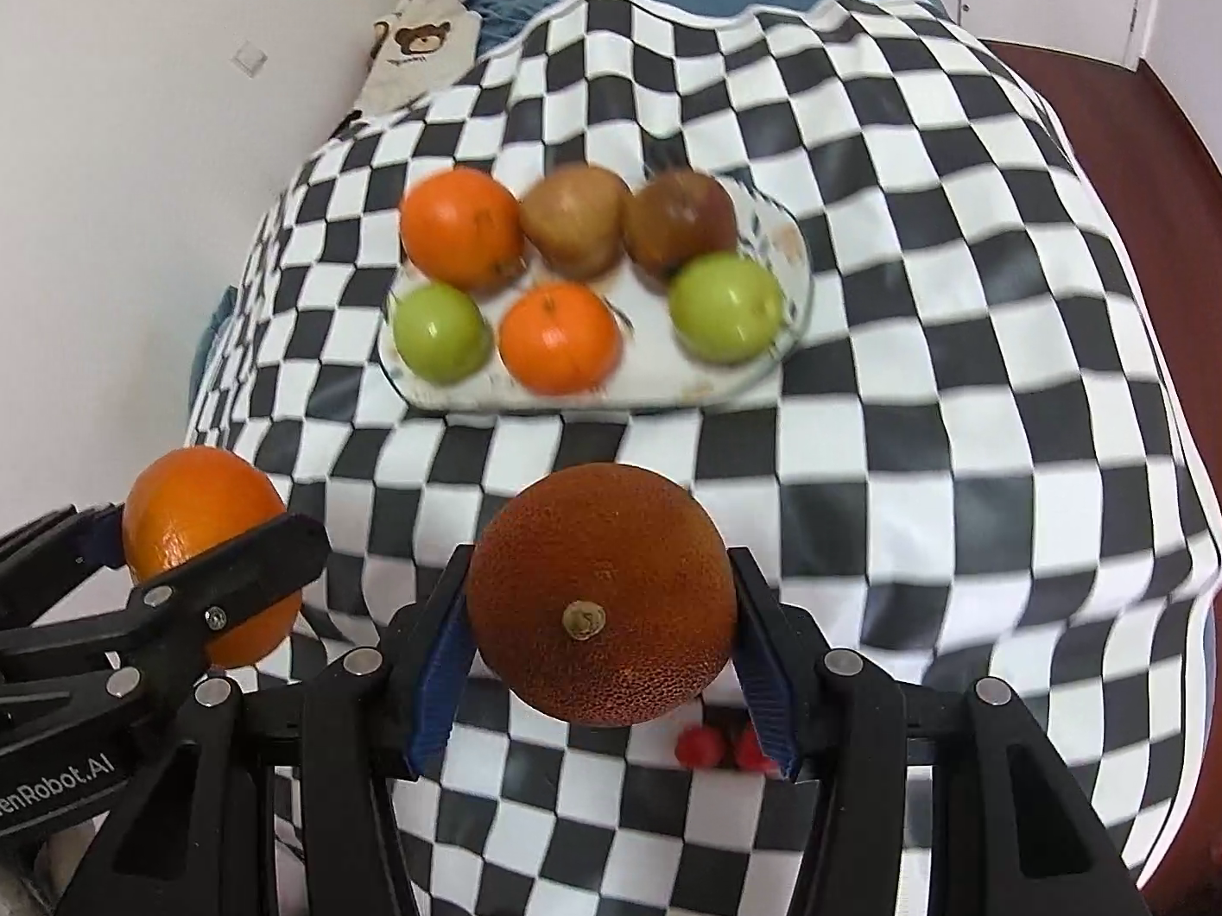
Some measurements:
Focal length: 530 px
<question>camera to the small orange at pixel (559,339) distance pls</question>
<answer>Approximately 0.260 meters</answer>
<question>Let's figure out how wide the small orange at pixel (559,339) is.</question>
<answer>Approximately 0.062 meters</answer>
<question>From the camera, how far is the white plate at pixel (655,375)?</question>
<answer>Approximately 0.280 meters</answer>
